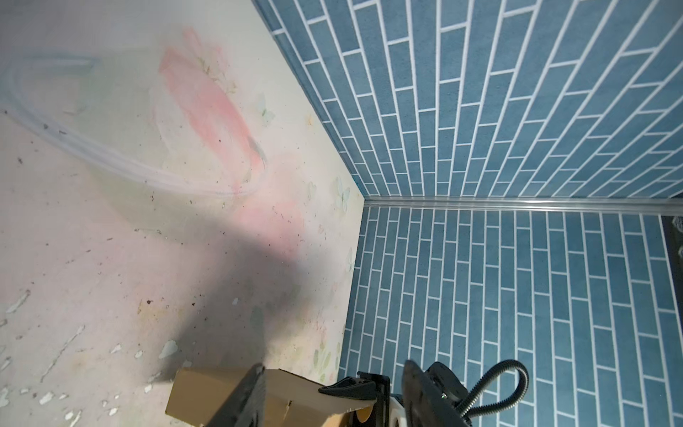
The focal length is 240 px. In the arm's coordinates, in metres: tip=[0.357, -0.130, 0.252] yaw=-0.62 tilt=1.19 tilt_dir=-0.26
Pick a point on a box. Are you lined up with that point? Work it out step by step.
Box: pixel (297, 406)
Spot straight below the gripper: (45, 287)
Gap right in the image ≈ 0.082 m
Gap up in the image ≈ -0.103 m
Image right, in the arm's axes = (cos(yaw), sin(yaw)) = (cos(-0.62), sin(-0.62)) = (0.814, -0.581)
Image up, in the arm's axes = (-sin(yaw), cos(yaw)) = (0.581, 0.814)
Move = gap right × image right + gap up × image up = 0.082 × (0.814, -0.581) + (-0.103) × (0.581, 0.814) = (0.007, -0.131) m
Target = tip + move = (0.357, -0.130) + (0.007, -0.131) = (0.364, -0.261) m
Distance to move = √(0.007² + (-0.131)²) = 0.131 m
Lined up (within 0.02 m)? 0.131 ≥ 0.02, so no
